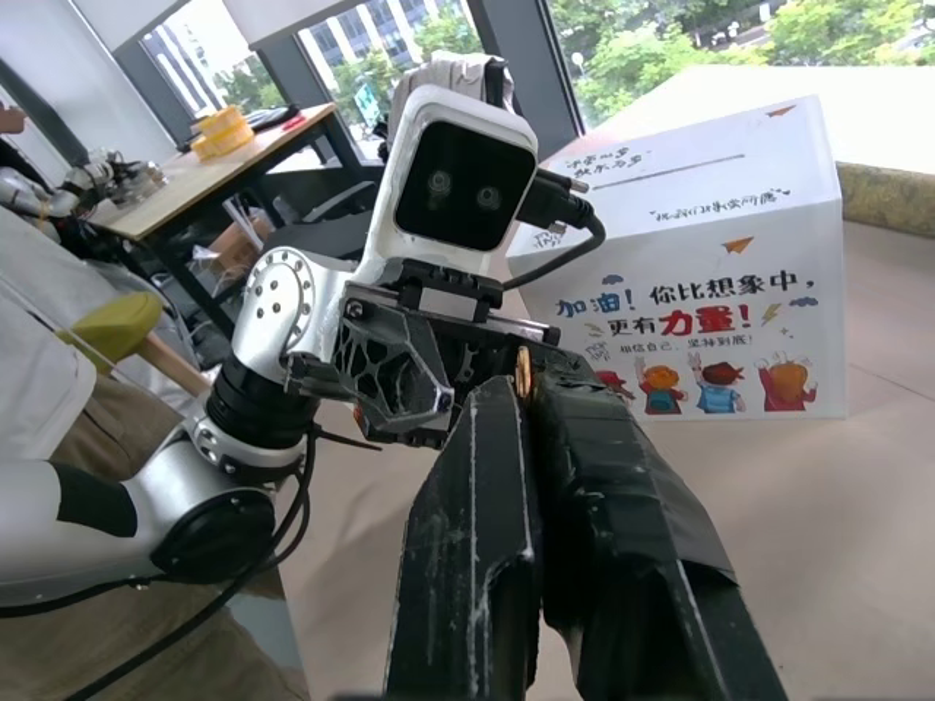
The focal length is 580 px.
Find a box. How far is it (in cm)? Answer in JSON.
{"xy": [706, 310], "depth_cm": 29.7}
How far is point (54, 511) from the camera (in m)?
0.257
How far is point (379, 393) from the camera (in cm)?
16.1
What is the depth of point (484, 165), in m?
0.183
